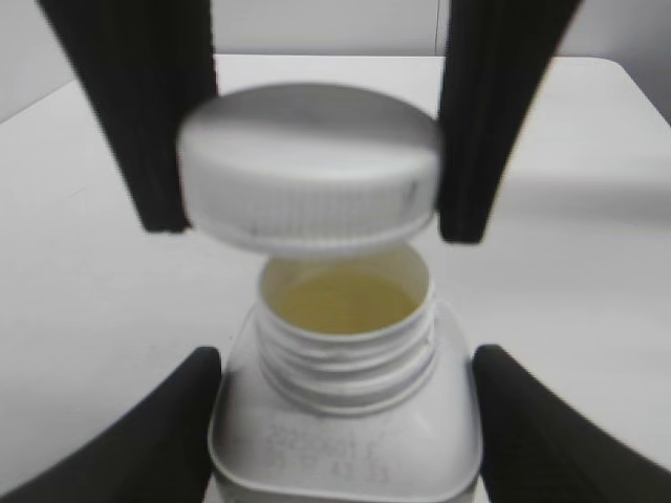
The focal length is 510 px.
Give me the range from the camera to the point at 31,386. Report lengths in inches. Tell me briefly.
That's 9.0 in.
what is distance of the point at 368,411 to the camera
Report lengths in inches. Tell me briefly.
Roughly 3.6 in.
Range to the point at 263,350, in inches? Tell me briefly.
That's 3.7 in.
Distance from camera to the point at 403,52 minus distance to the point at 541,122: what is it, in inches? Tell me briefly.
Around 6.7 in deeper.
Please tell me the depth of the point at 609,192 as seen from the camera. Report lengths in inches. Tell me briefly.
Depth: 13.3 in.
Give me the range from the camera to the point at 556,333. Report lengths in inches. Tell me briefly.
9.5 in or so.
